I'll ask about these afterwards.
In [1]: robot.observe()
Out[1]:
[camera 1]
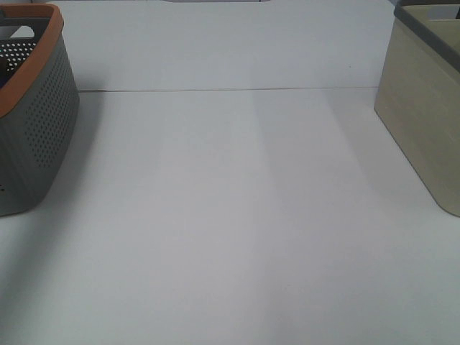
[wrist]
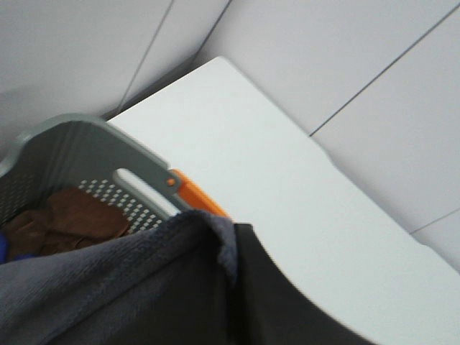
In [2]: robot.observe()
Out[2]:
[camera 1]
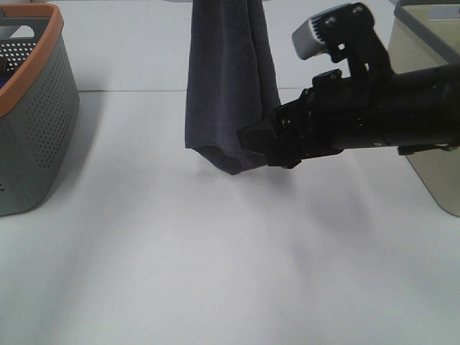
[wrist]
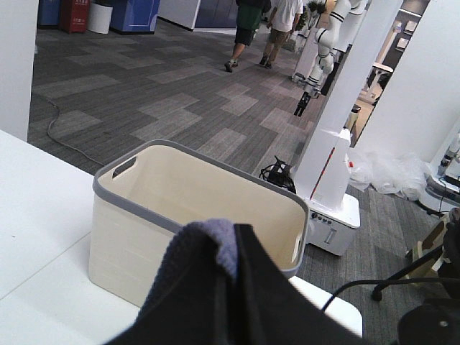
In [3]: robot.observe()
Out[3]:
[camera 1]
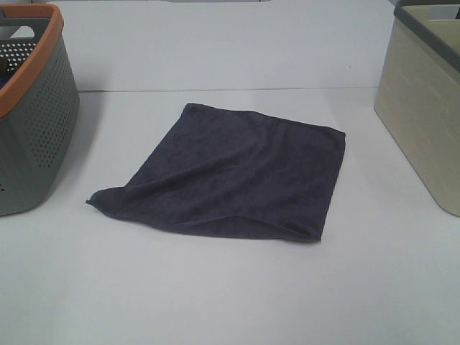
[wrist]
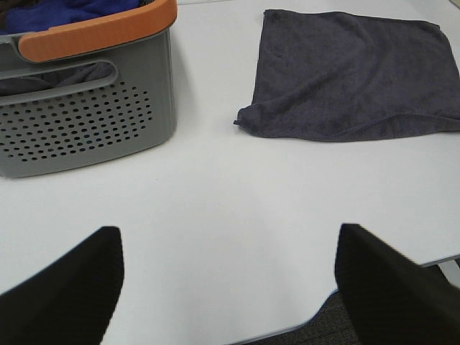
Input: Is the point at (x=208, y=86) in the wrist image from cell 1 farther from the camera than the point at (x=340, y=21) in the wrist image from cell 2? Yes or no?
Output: no
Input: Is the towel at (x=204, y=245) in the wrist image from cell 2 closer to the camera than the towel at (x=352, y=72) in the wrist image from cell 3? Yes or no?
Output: yes
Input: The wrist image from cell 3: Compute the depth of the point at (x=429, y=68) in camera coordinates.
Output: 58.2 centimeters
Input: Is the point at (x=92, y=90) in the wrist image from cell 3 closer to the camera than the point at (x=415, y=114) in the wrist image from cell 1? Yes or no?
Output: yes
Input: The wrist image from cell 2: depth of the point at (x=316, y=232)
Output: 218.3 centimeters
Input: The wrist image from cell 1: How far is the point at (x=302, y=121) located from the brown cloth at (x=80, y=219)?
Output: 63.0 centimeters
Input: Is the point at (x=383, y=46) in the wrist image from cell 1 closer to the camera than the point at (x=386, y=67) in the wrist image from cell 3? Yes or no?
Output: no
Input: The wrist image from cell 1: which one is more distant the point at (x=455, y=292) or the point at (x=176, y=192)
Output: the point at (x=455, y=292)
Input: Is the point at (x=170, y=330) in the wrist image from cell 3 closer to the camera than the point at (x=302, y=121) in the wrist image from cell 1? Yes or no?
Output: yes
